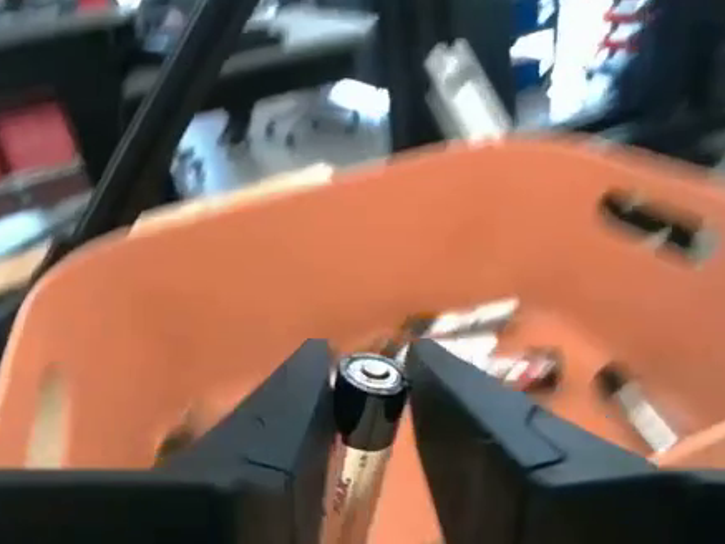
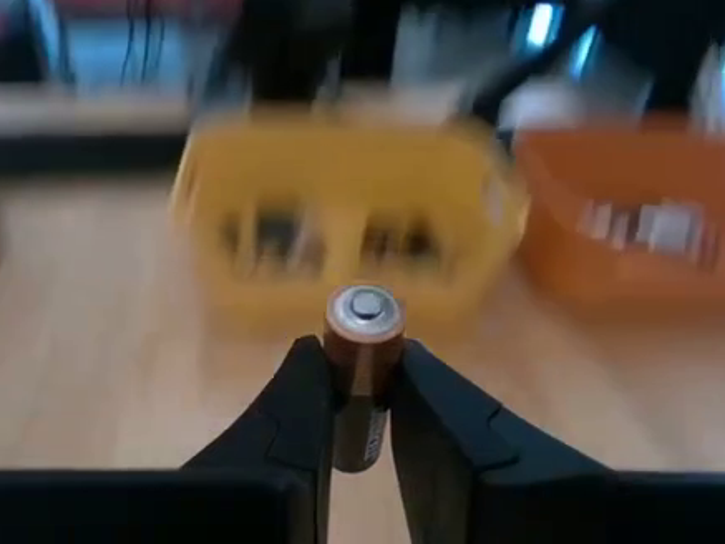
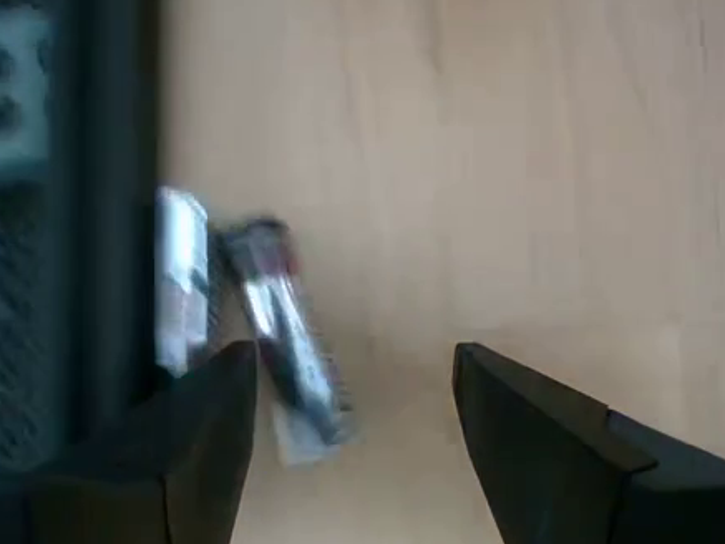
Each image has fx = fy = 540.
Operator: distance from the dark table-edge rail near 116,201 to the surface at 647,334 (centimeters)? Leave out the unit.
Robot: 11.1
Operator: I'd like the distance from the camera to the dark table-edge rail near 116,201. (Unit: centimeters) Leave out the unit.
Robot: 10.0
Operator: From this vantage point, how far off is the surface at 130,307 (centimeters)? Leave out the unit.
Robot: 9.9
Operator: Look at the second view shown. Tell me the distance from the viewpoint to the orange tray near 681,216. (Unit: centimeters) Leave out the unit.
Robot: 43.9
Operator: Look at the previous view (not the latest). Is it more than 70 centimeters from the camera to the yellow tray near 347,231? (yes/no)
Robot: No.
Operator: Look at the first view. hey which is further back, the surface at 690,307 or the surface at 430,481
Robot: surface at 690,307
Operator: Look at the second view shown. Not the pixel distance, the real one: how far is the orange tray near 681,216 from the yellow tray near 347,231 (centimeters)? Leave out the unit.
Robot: 26.3
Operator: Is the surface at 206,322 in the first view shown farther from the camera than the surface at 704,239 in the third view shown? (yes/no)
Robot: Yes.
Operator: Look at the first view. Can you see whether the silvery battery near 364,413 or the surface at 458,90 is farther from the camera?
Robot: surface at 458,90
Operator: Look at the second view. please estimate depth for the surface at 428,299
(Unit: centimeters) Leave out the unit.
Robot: 33.1
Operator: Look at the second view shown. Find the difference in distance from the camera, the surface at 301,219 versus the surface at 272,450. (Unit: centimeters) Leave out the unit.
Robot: 33.9
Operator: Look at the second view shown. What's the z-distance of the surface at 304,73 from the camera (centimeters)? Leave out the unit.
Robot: 43.1
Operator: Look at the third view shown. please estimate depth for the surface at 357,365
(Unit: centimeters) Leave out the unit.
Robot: 11.4
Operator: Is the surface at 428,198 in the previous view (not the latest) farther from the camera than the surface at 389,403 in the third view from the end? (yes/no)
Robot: Yes.
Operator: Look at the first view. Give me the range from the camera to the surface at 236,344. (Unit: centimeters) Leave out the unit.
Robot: 21.5
